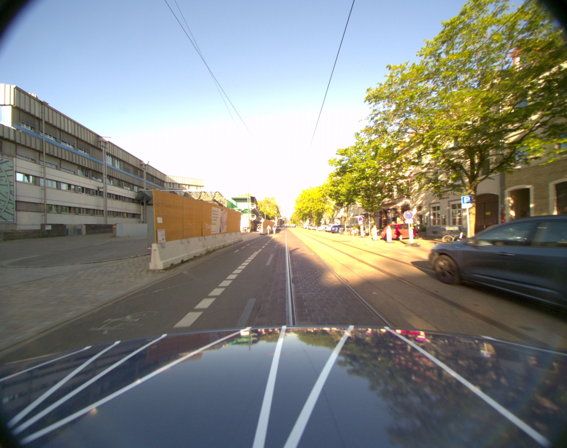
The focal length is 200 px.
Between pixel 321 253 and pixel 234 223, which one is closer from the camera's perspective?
pixel 321 253

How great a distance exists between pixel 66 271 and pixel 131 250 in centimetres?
569

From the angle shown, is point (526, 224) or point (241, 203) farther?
point (241, 203)

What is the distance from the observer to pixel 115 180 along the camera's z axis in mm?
35494

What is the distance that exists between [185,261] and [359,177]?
60.9ft

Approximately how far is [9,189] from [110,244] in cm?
1452

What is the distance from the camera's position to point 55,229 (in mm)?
21603

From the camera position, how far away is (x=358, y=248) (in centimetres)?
1408

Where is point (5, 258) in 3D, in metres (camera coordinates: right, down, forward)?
(-14.22, 1.63, 10.15)

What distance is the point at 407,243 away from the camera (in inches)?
668

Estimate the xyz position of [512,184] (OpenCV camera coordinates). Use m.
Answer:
(15.04, -2.75, 13.13)

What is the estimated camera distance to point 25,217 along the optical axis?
68.9 ft

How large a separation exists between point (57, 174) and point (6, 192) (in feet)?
20.2

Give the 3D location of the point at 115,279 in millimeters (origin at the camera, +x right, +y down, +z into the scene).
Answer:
(-5601, 1768, 6577)

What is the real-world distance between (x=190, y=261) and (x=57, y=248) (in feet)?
38.4

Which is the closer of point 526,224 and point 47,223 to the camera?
point 526,224

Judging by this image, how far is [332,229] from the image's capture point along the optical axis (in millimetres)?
36705

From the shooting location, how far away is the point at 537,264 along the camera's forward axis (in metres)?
3.16

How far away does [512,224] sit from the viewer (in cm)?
1350

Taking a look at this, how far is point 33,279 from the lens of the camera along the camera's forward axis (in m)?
6.64

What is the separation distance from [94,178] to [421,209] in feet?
150

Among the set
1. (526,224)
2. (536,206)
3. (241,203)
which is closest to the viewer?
(536,206)

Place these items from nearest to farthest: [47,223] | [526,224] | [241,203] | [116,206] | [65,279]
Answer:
[65,279] < [526,224] < [47,223] < [116,206] < [241,203]
